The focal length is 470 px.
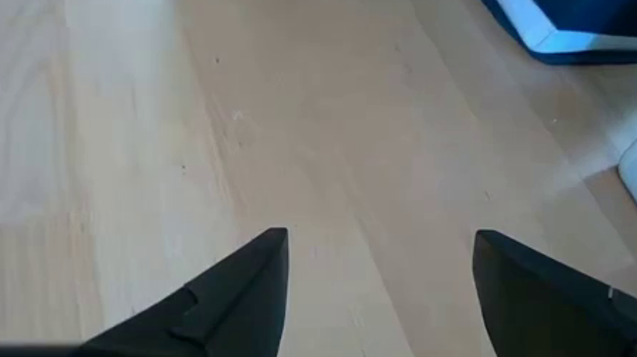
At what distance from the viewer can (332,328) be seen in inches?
6.46

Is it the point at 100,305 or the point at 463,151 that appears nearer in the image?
the point at 100,305

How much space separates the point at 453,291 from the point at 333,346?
0.06 metres

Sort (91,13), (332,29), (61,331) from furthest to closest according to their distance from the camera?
(332,29)
(91,13)
(61,331)

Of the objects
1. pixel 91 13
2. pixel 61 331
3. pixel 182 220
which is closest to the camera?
pixel 61 331

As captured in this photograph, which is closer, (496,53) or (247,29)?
(247,29)

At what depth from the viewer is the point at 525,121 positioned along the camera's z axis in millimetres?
264

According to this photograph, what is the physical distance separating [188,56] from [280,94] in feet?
0.15

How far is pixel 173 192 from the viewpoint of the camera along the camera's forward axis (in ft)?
0.58

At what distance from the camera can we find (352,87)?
0.24m

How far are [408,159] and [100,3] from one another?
0.522 feet

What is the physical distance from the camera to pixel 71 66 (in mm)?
193

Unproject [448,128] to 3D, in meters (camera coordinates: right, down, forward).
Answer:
(0.068, -0.026, 0.241)

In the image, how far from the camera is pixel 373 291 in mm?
177

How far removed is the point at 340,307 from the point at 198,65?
0.407 ft

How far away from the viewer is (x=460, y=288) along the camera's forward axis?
189mm

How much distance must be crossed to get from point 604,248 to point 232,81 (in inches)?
7.85

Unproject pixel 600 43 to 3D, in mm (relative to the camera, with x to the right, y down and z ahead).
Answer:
(190, -91, 302)

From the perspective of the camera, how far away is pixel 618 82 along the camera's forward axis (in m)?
0.32

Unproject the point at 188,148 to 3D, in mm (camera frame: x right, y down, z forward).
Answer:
(-51, -12, 188)

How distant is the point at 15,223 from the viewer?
153 millimetres

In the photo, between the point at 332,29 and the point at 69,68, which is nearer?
the point at 69,68

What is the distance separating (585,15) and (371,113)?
0.15m
